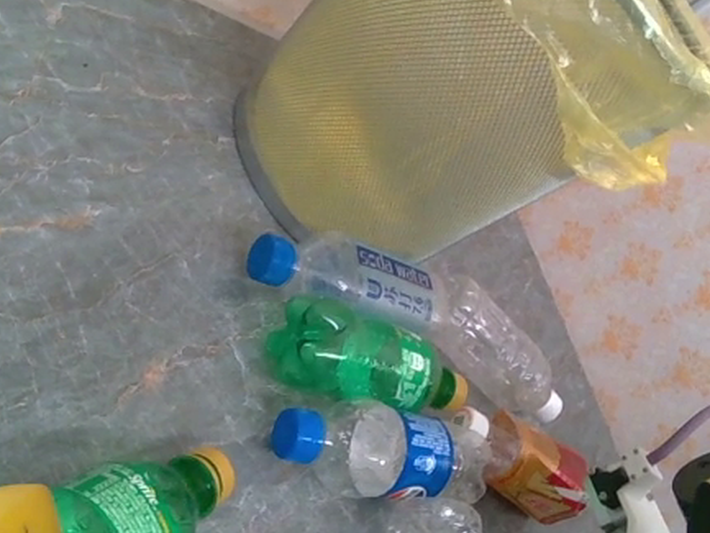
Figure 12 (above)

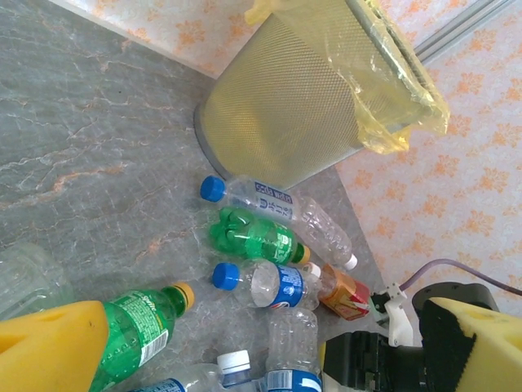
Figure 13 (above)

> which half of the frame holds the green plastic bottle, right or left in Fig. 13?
left
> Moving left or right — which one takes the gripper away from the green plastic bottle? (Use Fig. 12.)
right
